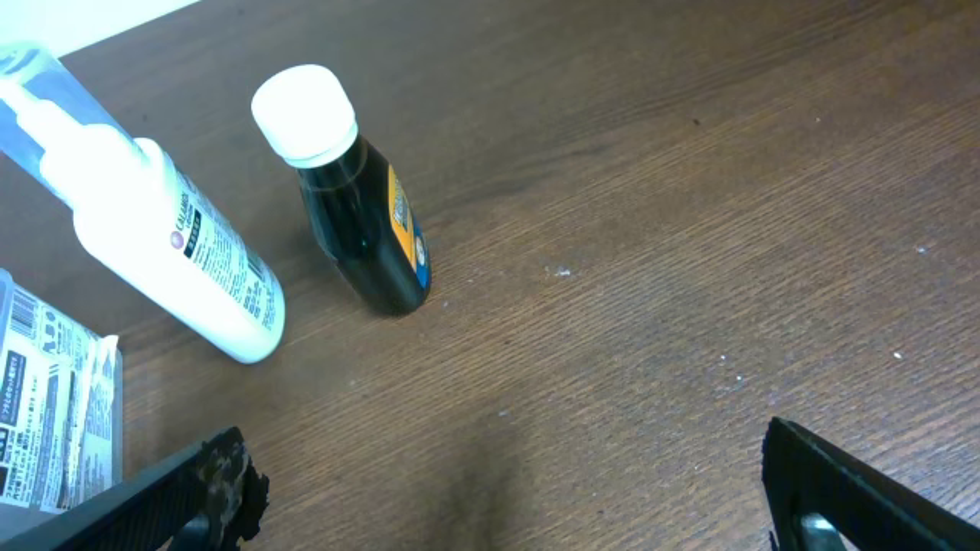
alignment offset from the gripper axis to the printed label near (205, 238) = Left 0.108 m; up 0.005 m.
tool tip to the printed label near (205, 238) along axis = 0.106 m.
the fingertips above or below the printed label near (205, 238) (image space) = Below.
